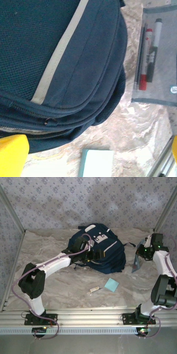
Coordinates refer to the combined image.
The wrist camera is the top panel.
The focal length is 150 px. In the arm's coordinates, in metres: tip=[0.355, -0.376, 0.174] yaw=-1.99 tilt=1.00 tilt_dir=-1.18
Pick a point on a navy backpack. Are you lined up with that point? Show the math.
Navy backpack: at (44, 51)
Going straight down, the gripper lands at: (44, 133)
Gap right in the picture ≈ -0.012 m
Gap up in the picture ≈ 0.079 m
Picture right, in the arm's axes = (cos(yaw), sin(yaw)) = (cos(-1.99), sin(-1.99)) = (-0.407, -0.913)
Picture up, in the arm's axes = (-sin(yaw), cos(yaw)) = (0.913, -0.407)
Move = gap right × picture right + gap up × picture up = -0.012 × (-0.407, -0.913) + 0.079 × (0.913, -0.407) = (0.077, -0.021) m
Goal = tip + move = (0.355, -0.376) + (0.077, -0.021) = (0.432, -0.397) m
Length of the move = √(0.077² + (-0.021)²) = 0.080 m
Lined up (within 0.02 m)? 0.080 ≥ 0.02, so no
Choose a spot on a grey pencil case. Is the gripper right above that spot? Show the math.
Grey pencil case: at (162, 59)
Going straight down, the gripper lands at: (44, 133)
Gap right in the picture ≈ 0.206 m
Gap up in the picture ≈ 0.126 m
Picture right, in the arm's axes = (cos(yaw), sin(yaw)) = (cos(-1.99), sin(-1.99)) = (-0.407, -0.913)
Picture up, in the arm's axes = (-sin(yaw), cos(yaw)) = (0.913, -0.407)
Move = gap right × picture right + gap up × picture up = 0.206 × (-0.407, -0.913) + 0.126 × (0.913, -0.407) = (0.031, -0.239) m
Goal = tip + move = (0.355, -0.376) + (0.031, -0.239) = (0.386, -0.615) m
Length of the move = √(0.031² + (-0.239)²) = 0.241 m
Lined up (within 0.02 m)? 0.241 ≥ 0.02, so no
